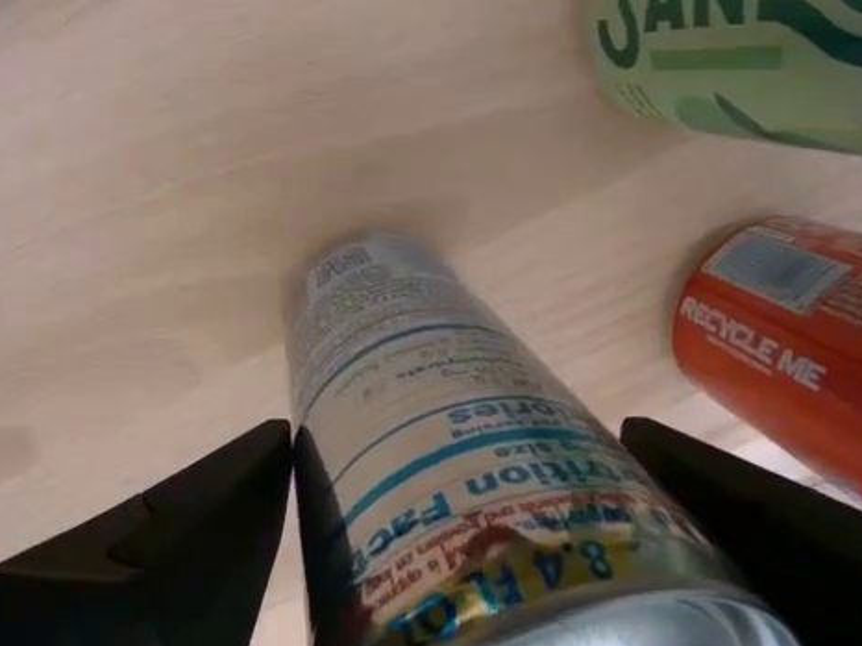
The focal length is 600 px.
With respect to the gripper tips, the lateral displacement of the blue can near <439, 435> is 0.6 centimetres to the left.
